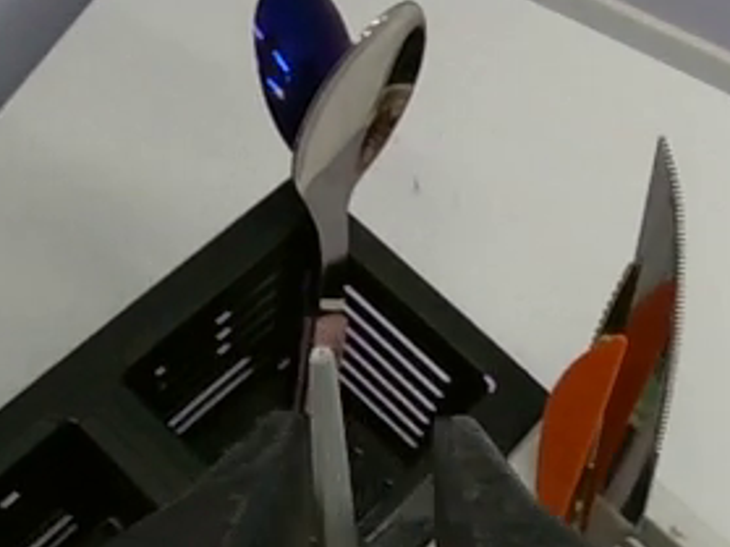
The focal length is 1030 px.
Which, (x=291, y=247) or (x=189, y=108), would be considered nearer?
(x=291, y=247)

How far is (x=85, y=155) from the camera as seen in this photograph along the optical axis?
46.7cm

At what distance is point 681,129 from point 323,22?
0.930 feet

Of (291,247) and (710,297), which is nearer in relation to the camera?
(291,247)

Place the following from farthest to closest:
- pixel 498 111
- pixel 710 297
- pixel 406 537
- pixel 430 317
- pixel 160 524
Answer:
pixel 498 111
pixel 710 297
pixel 430 317
pixel 406 537
pixel 160 524

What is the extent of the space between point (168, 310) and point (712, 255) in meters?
0.291

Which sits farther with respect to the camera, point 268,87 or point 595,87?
point 595,87

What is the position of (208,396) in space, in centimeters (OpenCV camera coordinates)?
(-5.5, 4.3, 36.2)

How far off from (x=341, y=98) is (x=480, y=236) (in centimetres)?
20.6

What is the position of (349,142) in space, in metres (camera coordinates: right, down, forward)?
(-0.004, -0.036, 0.289)

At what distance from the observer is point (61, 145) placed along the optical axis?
467 millimetres

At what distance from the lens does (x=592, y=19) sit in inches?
21.86

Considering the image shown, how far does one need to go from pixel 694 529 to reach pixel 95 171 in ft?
0.998

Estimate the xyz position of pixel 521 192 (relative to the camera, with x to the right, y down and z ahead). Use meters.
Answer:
(0.075, -0.038, 0.485)

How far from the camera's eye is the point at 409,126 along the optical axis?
0.496 m

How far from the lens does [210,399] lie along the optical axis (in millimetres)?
367

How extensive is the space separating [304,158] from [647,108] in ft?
0.961

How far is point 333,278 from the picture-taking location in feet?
1.007

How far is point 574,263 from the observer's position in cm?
46.9

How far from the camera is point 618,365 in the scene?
0.238 metres

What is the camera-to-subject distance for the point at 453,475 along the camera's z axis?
114 millimetres

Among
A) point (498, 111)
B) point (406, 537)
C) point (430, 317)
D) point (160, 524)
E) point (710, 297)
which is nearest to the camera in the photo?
point (160, 524)

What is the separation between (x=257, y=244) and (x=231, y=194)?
0.538 ft
